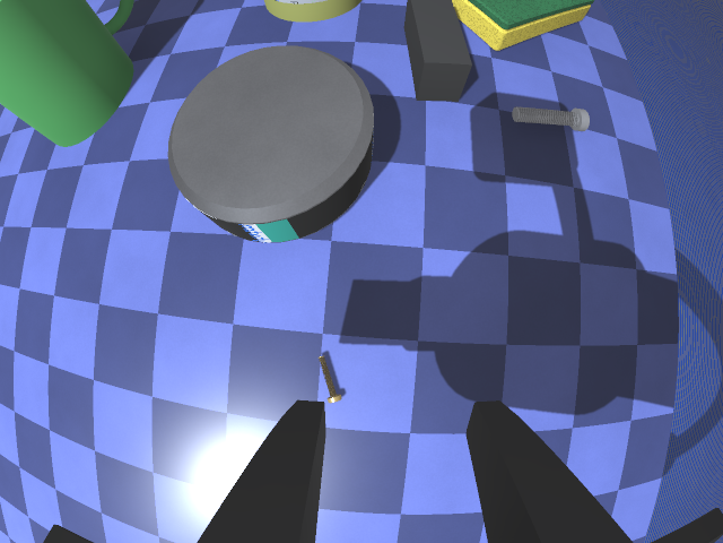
1. Say the depth of the bolt at 329,382. Give it in inches.
It's roughly 5.3 inches from the lens.
2. Depth check: is the surface at 189,8 in front of the block at 436,50 from the camera's point of view?
No
3. how far is it the surface at 110,199 to the can at 273,143
Give it in inches.
It's about 4.3 inches.
4. distance camera the can at 273,143
Give it in inches.
Maybe 4.7 inches.
5. Is the surface at 656,215 further away from the camera than the mug at 62,66?
Yes
6. ok so the surface at 721,230 and the surface at 502,26, which one is further away from the camera in this shot
I think the surface at 721,230.
